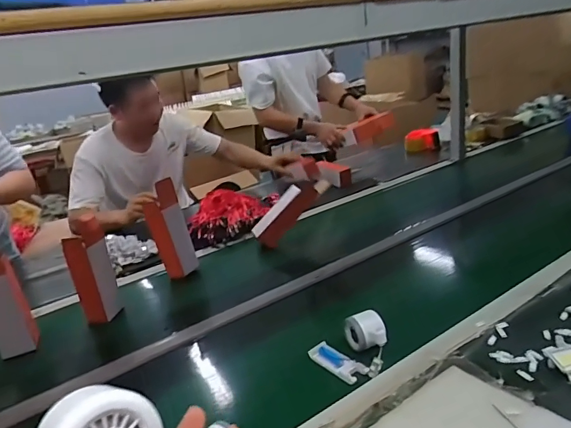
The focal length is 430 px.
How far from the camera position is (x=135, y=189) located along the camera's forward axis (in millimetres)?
1615

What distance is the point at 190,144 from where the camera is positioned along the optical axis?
177.9 cm

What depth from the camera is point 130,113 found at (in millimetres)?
1488

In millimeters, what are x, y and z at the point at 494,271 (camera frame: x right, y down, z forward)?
(640, 177, 1305)

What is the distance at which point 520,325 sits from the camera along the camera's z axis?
70.7cm

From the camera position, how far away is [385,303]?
197.8cm

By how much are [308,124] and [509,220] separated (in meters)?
0.85

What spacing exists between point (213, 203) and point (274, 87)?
1.960ft

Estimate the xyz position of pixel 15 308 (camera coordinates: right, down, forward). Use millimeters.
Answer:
(-534, 187, 842)

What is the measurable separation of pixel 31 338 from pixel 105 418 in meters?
0.79

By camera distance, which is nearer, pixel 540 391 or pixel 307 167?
pixel 540 391

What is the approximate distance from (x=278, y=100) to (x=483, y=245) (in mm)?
993

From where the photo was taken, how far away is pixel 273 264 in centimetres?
123.2

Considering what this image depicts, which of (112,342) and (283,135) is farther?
(283,135)

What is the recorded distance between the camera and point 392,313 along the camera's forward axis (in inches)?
76.93

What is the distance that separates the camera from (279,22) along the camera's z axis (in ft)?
2.44

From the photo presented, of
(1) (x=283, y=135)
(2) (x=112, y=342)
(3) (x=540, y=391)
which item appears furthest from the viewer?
(1) (x=283, y=135)

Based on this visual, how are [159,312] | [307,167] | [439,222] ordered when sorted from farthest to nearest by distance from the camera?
[307,167] > [439,222] > [159,312]

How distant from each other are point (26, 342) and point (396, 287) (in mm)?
1499

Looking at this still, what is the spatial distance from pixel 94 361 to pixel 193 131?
1.01 metres

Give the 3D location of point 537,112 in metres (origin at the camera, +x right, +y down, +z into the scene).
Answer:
(1.263, -0.507, 2.136)

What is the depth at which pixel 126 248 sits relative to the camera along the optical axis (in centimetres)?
121.1

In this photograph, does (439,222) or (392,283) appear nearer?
(439,222)
